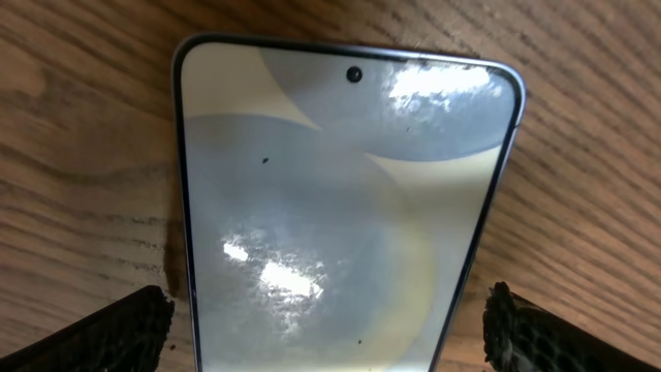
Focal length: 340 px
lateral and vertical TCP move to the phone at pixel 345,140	4 mm right, 49 mm up
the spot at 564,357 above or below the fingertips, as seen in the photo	below
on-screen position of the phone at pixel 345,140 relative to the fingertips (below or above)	above
